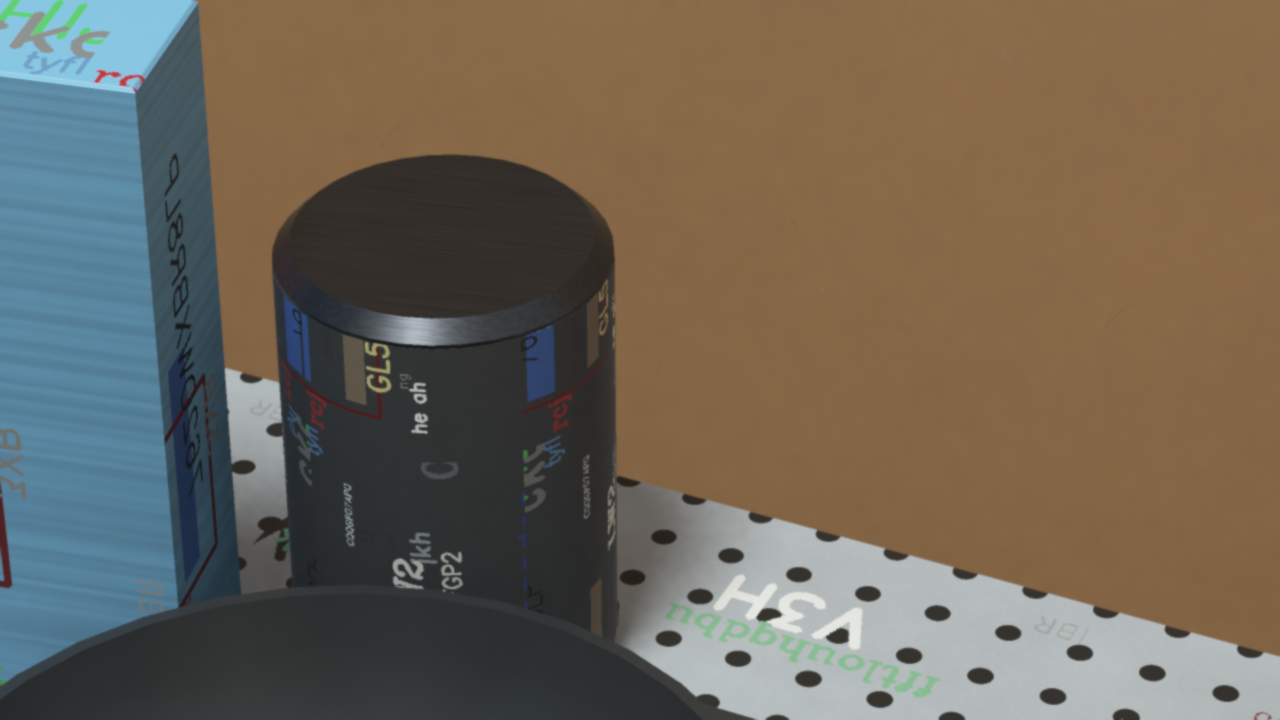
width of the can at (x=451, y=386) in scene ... 7.3 cm.
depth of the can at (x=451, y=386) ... 86.8 cm.
